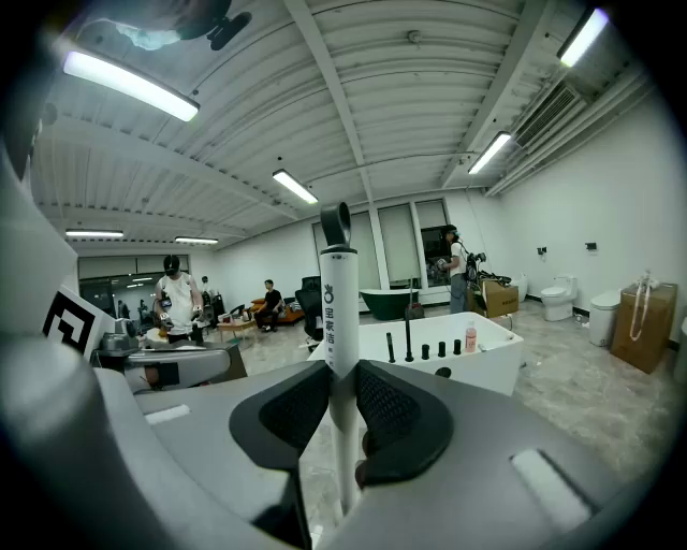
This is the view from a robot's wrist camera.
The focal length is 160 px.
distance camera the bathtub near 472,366 0.72 metres
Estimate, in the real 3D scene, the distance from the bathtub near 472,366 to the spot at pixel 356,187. 3.36 metres
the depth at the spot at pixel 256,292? 4.43 metres
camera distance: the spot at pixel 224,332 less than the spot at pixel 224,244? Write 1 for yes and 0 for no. 1
